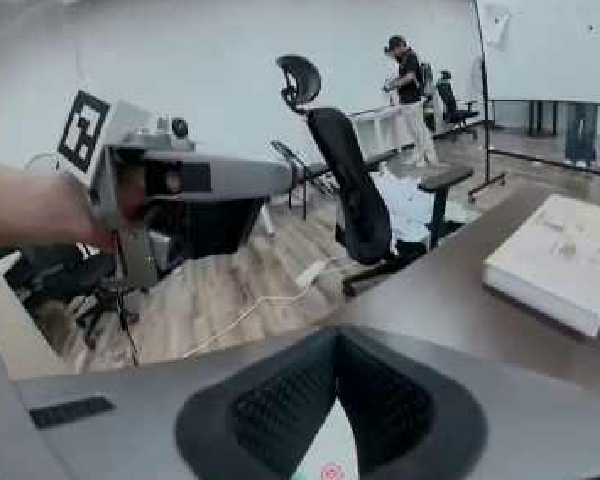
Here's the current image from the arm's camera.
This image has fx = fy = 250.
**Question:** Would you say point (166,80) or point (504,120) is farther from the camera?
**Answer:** point (504,120)

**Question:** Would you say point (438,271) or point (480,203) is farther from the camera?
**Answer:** point (480,203)

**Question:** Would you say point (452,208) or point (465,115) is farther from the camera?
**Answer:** point (465,115)

